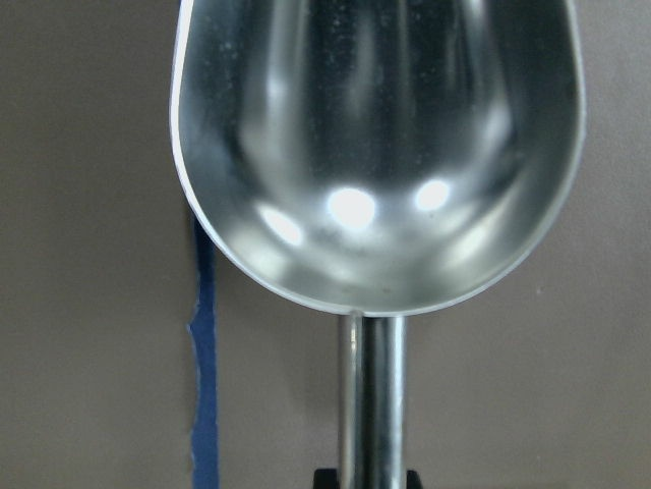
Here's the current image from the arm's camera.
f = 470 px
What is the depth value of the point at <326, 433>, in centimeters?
17.8 cm.
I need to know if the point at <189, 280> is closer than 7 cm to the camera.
No.
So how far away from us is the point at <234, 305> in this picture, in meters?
0.165 m.
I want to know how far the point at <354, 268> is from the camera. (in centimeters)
12.7 cm.
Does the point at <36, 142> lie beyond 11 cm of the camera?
Yes.
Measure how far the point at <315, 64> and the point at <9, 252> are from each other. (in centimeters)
11.7 cm.
